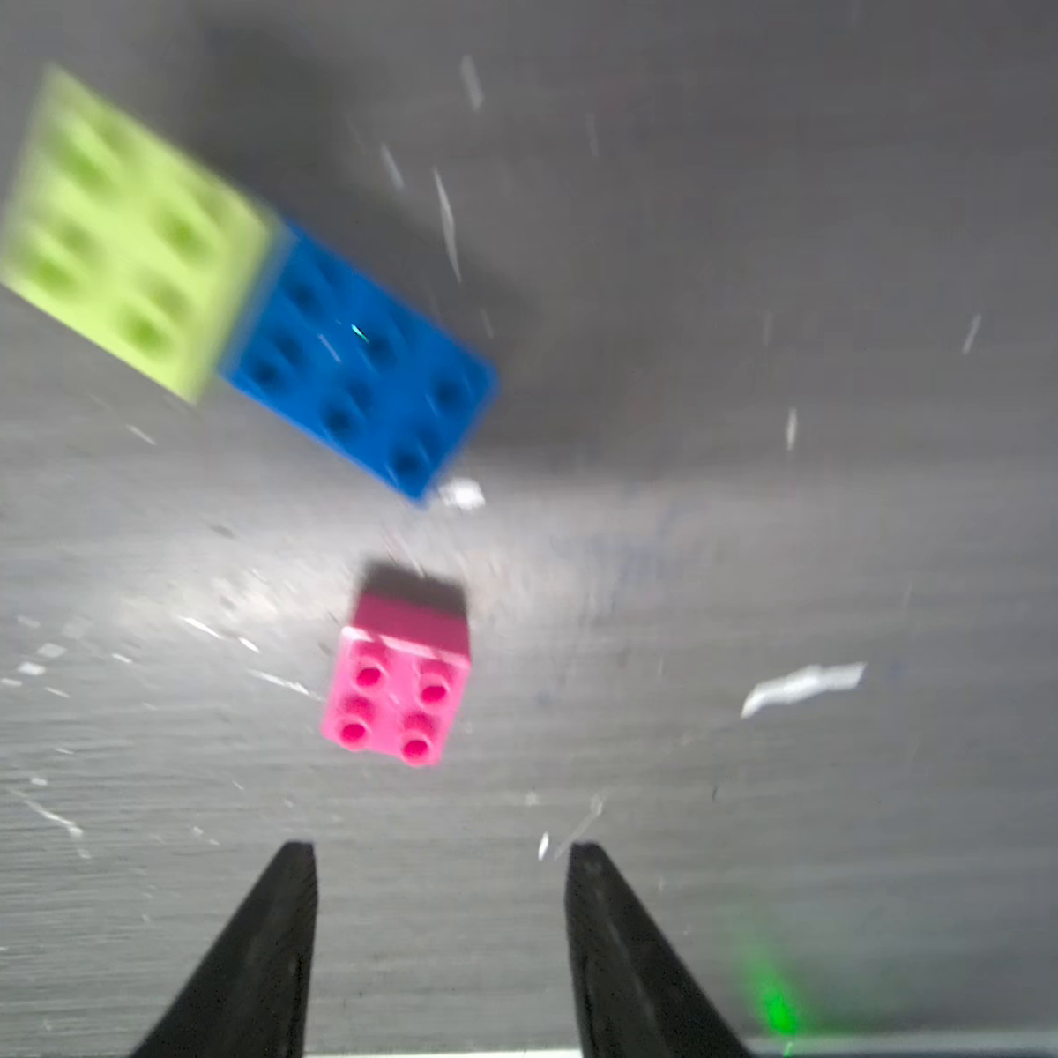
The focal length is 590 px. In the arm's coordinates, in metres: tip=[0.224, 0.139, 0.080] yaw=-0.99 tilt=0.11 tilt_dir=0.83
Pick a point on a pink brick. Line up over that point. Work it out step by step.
Pink brick: at (400, 674)
Going straight down, the gripper lands at: (465, 674)
Gap right in the picture ≈ -0.017 m
Gap up in the picture ≈ 0.000 m
Picture right, in the arm's axes = (cos(yaw), sin(yaw)) = (cos(-0.99), sin(-0.99)) = (0.549, -0.836)
Picture up, in the arm's axes = (-sin(yaw), cos(yaw)) = (0.836, 0.549)
Move = gap right · picture right + gap up · picture up = -0.017 · (0.549, -0.836) + 0.000 · (0.836, 0.549) = (-0.009, 0.014) m
Target = tip + move = (0.224, 0.139) + (-0.009, 0.014) = (0.215, 0.153) m
Length of the move = √((-0.009)² + 0.014²) = 0.017 m
Lined up before the move (within 0.02 m)? 0.017 < 0.02, so yes
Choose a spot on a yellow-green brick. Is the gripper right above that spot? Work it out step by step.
Yellow-green brick: at (136, 244)
Going straight down, the gripper lands at: (465, 674)
Gap right in the picture ≈ -0.051 m
Gap up in the picture ≈ 0.088 m
Picture right, in the arm's axes = (cos(yaw), sin(yaw)) = (cos(-0.99), sin(-0.99)) = (0.549, -0.836)
Picture up, in the arm's axes = (-sin(yaw), cos(yaw)) = (0.836, 0.549)
Move = gap right · picture right + gap up · picture up = -0.051 · (0.549, -0.836) + 0.088 · (0.836, 0.549) = (0.046, 0.091) m
Target = tip + move = (0.224, 0.139) + (0.046, 0.091) = (0.270, 0.230) m
Length of the move = √(0.046² + 0.091²) = 0.102 m
Lined up (within 0.02 m)? 0.102 ≥ 0.02, so no
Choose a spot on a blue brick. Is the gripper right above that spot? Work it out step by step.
Blue brick: at (341, 361)
Going straight down, the gripper lands at: (465, 674)
Gap right in the picture ≈ -0.025 m
Gap up in the picture ≈ 0.069 m
Picture right, in the arm's axes = (cos(yaw), sin(yaw)) = (cos(-0.99), sin(-0.99)) = (0.549, -0.836)
Picture up, in the arm's axes = (-sin(yaw), cos(yaw)) = (0.836, 0.549)
Move = gap right · picture right + gap up · picture up = -0.025 · (0.549, -0.836) + 0.069 · (0.836, 0.549) = (0.044, 0.059) m
Target = tip + move = (0.224, 0.139) + (0.044, 0.059) = (0.268, 0.198) m
Length of the move = √(0.044² + 0.059²) = 0.074 m
Lined up (within 0.02 m)? 0.074 ≥ 0.02, so no
